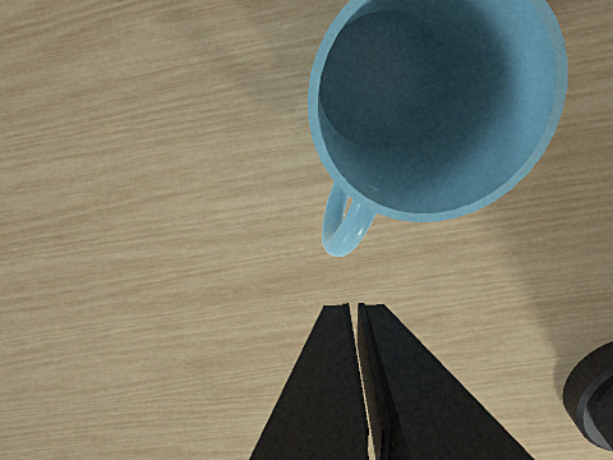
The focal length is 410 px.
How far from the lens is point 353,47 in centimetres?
21.0

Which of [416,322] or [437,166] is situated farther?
[416,322]

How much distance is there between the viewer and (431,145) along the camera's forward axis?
0.201 metres

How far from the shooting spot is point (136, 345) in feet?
0.958

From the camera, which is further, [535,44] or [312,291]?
[312,291]

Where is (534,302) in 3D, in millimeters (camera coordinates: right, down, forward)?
(149, 47, 269)

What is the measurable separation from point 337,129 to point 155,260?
14.2 centimetres

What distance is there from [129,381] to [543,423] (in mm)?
310

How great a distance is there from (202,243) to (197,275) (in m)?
0.024

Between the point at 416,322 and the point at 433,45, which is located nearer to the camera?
the point at 433,45

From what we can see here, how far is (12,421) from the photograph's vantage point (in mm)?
324

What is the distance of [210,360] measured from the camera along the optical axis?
295 mm

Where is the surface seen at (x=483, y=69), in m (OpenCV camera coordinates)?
(0.072, -0.065, 0.168)

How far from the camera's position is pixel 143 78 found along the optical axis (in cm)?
22.3

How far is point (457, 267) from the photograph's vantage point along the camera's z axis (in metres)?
0.261

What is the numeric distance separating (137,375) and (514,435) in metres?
0.287

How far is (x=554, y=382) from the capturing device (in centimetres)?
29.4
